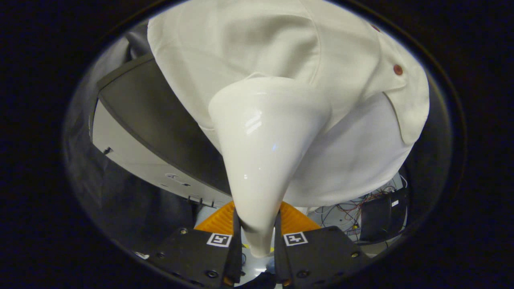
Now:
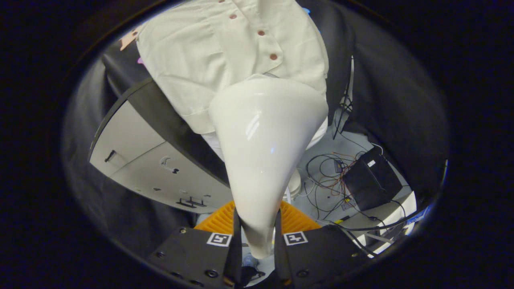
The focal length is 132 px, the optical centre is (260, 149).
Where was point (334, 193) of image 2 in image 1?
[347, 217]
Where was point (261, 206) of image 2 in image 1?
moved
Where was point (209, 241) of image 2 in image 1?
on the gripper
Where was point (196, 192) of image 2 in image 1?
[211, 198]
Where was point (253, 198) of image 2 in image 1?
moved
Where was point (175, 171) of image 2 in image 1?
[189, 185]
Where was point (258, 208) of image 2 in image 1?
moved
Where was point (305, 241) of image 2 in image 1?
on the gripper
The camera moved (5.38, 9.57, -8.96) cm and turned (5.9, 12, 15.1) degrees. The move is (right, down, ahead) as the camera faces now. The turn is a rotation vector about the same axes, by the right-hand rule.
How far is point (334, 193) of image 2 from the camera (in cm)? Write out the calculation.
Match in image 1: (347, 217)
Lens distortion: too large to triangulate
Depth ≈ 83.6 cm
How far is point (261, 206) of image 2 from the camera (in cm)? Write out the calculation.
Match in image 1: it moved, so can't triangulate
Depth ≈ 9.6 cm
